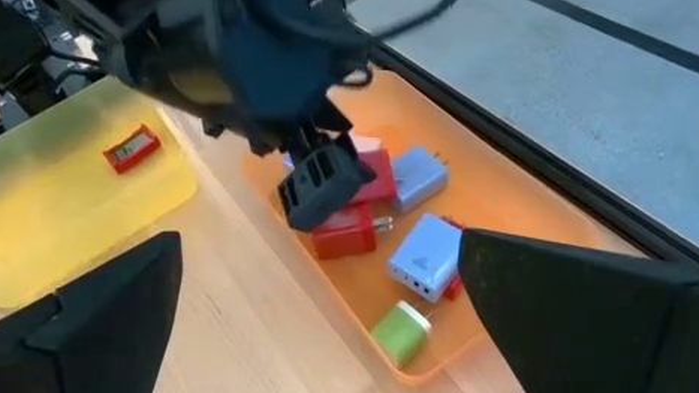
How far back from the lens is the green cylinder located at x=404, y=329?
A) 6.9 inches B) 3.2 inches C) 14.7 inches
C

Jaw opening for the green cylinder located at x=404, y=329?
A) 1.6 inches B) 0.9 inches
A

